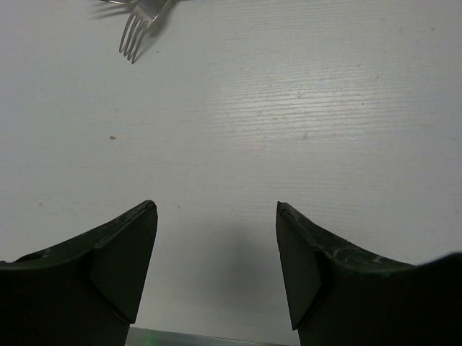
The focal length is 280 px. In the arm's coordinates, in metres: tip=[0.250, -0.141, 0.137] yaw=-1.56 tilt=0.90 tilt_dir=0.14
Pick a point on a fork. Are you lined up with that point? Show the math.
Fork: at (146, 18)
Where the gripper would land if lowered vertically: (242, 193)
Error right in the picture ≈ -0.093 m
Error up in the picture ≈ 0.172 m
Picture right, in the arm's axes = (cos(yaw), sin(yaw)) = (cos(-1.56), sin(-1.56)) = (0.011, -1.000)
Picture up, in the arm's axes = (-sin(yaw), cos(yaw)) = (1.000, 0.011)
Move = error right * picture right + error up * picture up = -0.093 * (0.011, -1.000) + 0.172 * (1.000, 0.011) = (0.171, 0.095) m
New position = tip + move = (0.250, -0.141) + (0.171, 0.095) = (0.421, -0.046) m
Distance to move = sqrt(0.171^2 + 0.095^2) = 0.196 m
Lined up (within 0.02 m)? 0.196 >= 0.02, so no
